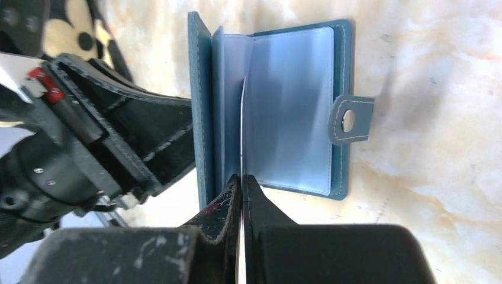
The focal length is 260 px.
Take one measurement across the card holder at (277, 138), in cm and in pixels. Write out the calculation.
Physical size ~ 9.2 cm
Opposite edges: (192, 109), (372, 100)
Apparent size = sqrt((372 - 192)**2 + (109 - 100)**2) = 180 px
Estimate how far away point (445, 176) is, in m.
0.12
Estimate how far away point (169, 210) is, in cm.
33.1
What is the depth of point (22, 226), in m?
0.17
